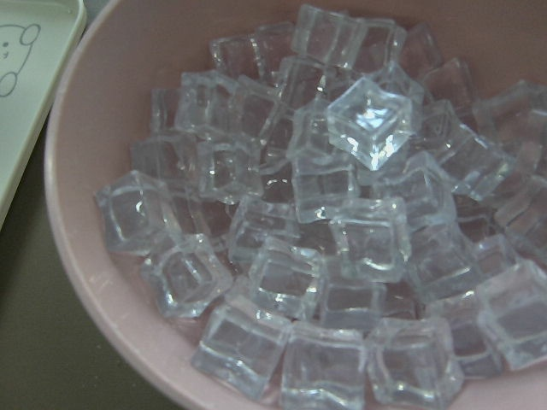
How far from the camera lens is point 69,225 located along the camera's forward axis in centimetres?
12.3

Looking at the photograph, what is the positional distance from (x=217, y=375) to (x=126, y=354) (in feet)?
0.10

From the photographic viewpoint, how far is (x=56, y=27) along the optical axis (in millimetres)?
269

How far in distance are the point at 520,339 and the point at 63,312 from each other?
20.2cm

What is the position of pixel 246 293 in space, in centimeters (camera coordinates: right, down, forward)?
(-1.0, 3.2, 14.6)

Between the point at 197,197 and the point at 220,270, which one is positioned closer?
the point at 220,270

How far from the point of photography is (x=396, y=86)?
0.17 m

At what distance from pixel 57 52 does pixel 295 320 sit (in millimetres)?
238

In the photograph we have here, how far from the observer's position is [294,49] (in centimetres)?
18.7

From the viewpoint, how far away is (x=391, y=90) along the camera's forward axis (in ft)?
0.57

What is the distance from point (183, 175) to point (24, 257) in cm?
11.5

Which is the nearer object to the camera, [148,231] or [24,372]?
[148,231]

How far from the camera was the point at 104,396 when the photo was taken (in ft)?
0.62

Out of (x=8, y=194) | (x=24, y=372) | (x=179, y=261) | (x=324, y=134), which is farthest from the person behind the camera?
(x=8, y=194)

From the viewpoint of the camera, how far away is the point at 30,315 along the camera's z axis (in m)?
0.20

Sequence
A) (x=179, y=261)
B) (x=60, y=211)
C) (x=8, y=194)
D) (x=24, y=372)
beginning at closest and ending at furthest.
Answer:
(x=60, y=211) < (x=179, y=261) < (x=24, y=372) < (x=8, y=194)

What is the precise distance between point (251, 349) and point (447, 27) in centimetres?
16.2

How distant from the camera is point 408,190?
0.502 feet

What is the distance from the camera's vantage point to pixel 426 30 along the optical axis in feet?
0.60

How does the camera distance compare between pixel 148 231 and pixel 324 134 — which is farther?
pixel 324 134

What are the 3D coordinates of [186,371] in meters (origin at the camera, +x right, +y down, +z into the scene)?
(-0.025, 0.047, 0.113)

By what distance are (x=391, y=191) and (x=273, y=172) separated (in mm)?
51

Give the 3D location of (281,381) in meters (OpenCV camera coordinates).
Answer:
(0.002, 0.055, 0.125)
